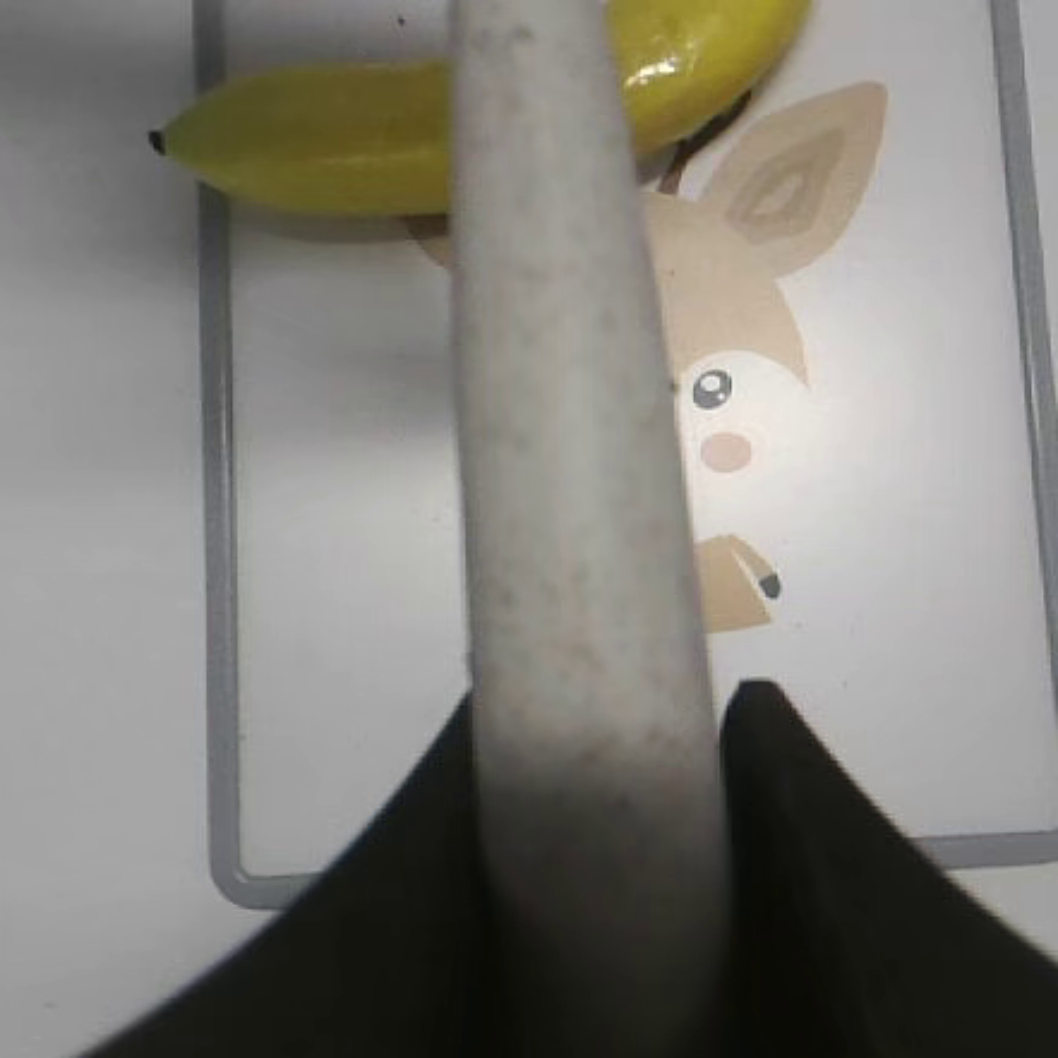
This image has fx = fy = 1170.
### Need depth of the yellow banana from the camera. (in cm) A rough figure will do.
It's about 29 centimeters away.

